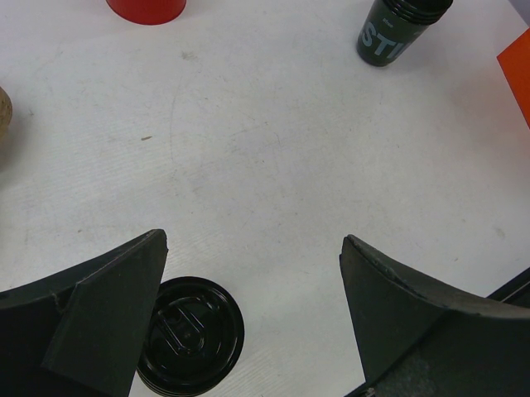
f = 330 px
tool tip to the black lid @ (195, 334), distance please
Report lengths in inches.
About 6.6 inches
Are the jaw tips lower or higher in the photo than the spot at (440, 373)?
Higher
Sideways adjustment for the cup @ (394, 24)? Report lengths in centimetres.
Right by 16.2 centimetres
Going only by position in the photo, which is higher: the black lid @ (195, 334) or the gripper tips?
The gripper tips
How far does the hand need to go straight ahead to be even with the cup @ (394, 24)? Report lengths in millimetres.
About 344 millimetres
